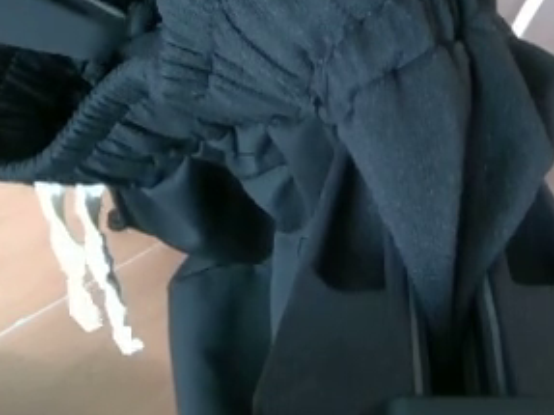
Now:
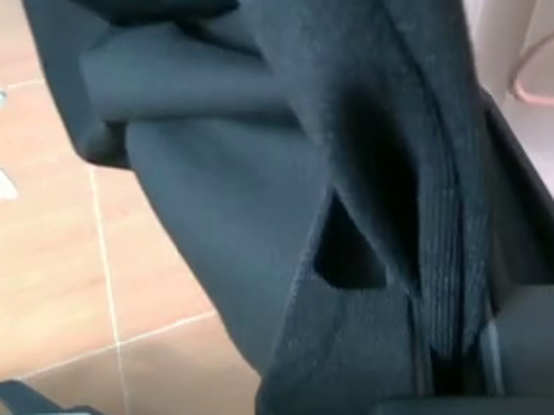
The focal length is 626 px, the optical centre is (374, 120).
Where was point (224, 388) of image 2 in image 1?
[90, 380]
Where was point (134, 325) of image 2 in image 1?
out of view
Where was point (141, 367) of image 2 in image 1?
out of view
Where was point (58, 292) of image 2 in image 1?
out of view
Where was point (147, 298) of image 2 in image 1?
out of view
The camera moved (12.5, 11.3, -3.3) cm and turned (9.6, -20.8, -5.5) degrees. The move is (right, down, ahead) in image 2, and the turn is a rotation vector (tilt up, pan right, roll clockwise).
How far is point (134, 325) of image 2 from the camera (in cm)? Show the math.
Same point in image 1: out of view, so can't triangulate
Estimated depth ≈ 122.0 cm
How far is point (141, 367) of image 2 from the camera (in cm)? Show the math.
Same point in image 1: out of view, so can't triangulate
Estimated depth ≈ 117.7 cm
